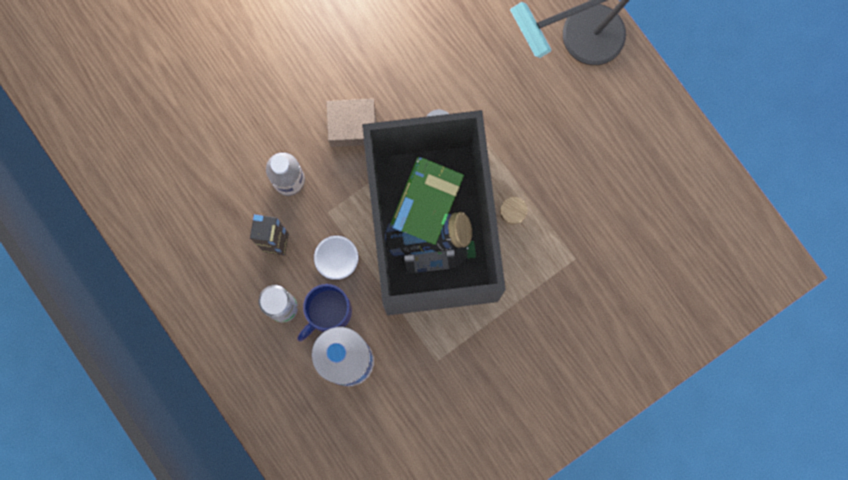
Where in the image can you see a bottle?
(342, 357)

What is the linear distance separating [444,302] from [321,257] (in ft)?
0.87

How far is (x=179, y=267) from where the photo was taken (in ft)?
7.18

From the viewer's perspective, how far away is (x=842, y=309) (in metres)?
3.10

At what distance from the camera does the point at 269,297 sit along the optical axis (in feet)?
6.71

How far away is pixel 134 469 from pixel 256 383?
3.411 ft

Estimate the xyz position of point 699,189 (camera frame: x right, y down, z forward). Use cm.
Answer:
(50.0, -9.2, 220.6)

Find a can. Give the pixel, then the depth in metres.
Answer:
(278, 304), 2.044 metres

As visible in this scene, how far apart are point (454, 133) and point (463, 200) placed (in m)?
0.15

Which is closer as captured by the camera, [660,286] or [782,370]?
[660,286]

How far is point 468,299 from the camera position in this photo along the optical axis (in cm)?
205.1

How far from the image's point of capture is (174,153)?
7.277 feet

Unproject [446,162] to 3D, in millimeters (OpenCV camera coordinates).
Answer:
(41, -141, 2211)

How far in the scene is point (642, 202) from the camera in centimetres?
220.3

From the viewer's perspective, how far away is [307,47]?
7.369ft

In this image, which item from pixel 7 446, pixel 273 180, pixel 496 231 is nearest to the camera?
pixel 496 231

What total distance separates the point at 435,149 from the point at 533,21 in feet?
1.11

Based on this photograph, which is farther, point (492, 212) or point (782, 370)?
point (782, 370)

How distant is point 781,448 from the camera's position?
305.3 centimetres
